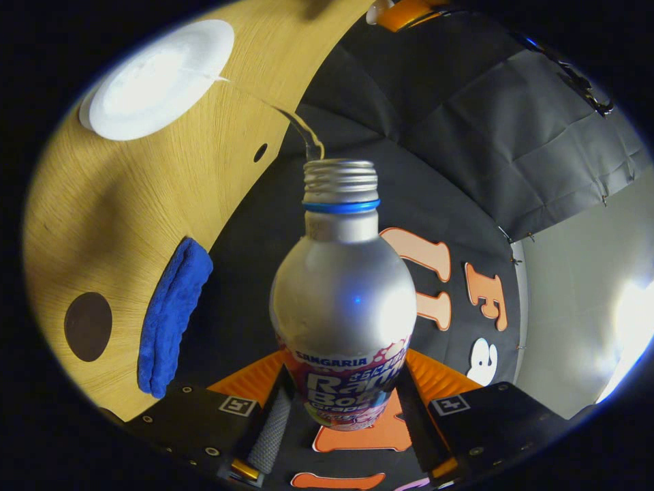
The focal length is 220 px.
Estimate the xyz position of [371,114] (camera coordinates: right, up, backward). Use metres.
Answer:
(0.157, 0.564, -0.679)

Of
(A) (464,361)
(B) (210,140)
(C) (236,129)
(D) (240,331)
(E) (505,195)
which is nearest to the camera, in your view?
(B) (210,140)

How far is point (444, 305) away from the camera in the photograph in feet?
1.811

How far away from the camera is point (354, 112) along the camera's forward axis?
687mm

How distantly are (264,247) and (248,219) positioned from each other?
0.090 meters

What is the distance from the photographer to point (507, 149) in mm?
601

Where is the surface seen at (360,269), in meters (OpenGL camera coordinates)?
(0.011, -0.009, -0.075)

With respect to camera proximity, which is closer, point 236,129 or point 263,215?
point 236,129

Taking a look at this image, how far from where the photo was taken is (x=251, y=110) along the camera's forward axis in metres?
0.268

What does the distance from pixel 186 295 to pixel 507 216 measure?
4.631ft

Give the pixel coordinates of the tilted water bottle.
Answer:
[342,299]

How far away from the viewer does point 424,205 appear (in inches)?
28.67

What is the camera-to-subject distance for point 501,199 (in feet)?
2.753

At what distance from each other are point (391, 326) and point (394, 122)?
0.879 metres

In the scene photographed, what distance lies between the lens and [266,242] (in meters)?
0.490

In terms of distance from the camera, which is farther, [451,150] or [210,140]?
[451,150]

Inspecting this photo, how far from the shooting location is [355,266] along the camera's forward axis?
76mm

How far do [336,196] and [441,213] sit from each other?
2.685 feet
